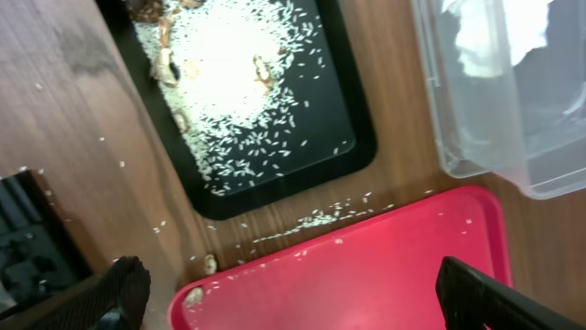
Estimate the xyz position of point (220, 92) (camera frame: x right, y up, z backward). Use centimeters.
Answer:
(-7.2, 7.1, -29.9)

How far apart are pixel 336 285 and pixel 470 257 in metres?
0.17

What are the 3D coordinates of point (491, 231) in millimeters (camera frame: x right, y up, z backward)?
(244, -82, -369)

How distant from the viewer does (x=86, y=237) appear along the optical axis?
0.33 meters

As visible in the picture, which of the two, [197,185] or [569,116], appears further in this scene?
[569,116]

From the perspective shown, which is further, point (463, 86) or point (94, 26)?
point (463, 86)

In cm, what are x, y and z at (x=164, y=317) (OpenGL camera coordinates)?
(-15.4, -18.3, -35.9)

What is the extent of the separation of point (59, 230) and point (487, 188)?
1.570ft

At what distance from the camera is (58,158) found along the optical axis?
0.30 metres

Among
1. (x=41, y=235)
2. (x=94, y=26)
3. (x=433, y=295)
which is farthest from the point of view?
(x=433, y=295)

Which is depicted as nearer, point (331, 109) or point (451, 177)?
point (331, 109)

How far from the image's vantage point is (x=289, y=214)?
0.34 meters

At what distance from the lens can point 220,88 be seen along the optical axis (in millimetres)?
298

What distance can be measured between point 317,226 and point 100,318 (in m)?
0.29

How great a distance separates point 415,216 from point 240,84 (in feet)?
0.82

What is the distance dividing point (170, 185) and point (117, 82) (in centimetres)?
11.2

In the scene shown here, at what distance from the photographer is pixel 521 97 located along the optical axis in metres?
0.33

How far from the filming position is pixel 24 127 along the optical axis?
0.29 metres

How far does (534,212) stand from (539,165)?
108mm

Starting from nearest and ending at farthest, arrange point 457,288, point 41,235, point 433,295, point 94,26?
point 457,288 < point 94,26 < point 41,235 < point 433,295

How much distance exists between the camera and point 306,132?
318 millimetres

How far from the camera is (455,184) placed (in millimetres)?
355

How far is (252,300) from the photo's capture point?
0.36 m
